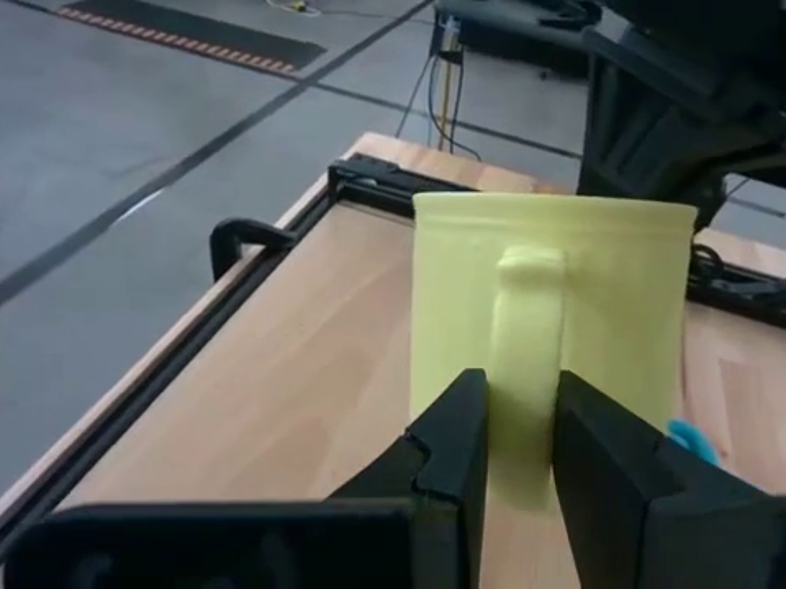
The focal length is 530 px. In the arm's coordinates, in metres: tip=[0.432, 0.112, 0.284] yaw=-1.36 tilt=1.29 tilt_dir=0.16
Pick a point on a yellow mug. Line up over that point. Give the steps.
Yellow mug: at (549, 272)
Where the gripper would land: (517, 391)
Offset right in the image ≈ 0.001 m
Offset up in the image ≈ 0.003 m
Image right, in the arm's axes = (cos(yaw), sin(yaw)) = (cos(-1.36), sin(-1.36)) = (0.209, -0.978)
Image up, in the arm's axes = (-sin(yaw), cos(yaw)) = (0.978, 0.209)
Move = offset right × image right + offset up × image up = 0.001 × (0.209, -0.978) + 0.003 × (0.978, 0.209) = (0.003, 0.000) m
Target = tip + move = (0.432, 0.112) + (0.003, 0.000) = (0.435, 0.112) m
Distance to move = √(0.003² + 0.000²) = 0.003 m
Lined up before the move (within 0.02 m)? 0.003 < 0.02, so yes
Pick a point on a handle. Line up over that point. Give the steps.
Handle: at (523, 365)
Where the gripper would land: (517, 391)
Offset right in the image ≈ -0.002 m
Offset up in the image ≈ -0.006 m (measured in the arm's xy plane; from this camera angle, the point appears above the landing spot)
Image right, in the arm's axes = (cos(yaw), sin(yaw)) = (cos(-1.36), sin(-1.36)) = (0.209, -0.978)
Image up, in the arm's axes = (-sin(yaw), cos(yaw)) = (0.978, 0.209)
Move = offset right × image right + offset up × image up = -0.002 × (0.209, -0.978) + (-0.006) × (0.978, 0.209) = (-0.006, 0.001) m
Target = tip + move = (0.432, 0.112) + (-0.006, 0.001) = (0.426, 0.113) m
Distance to move = √((-0.006)² + 0.001²) = 0.006 m
Lined up before the move (within 0.02 m)? 0.006 < 0.02, so yes
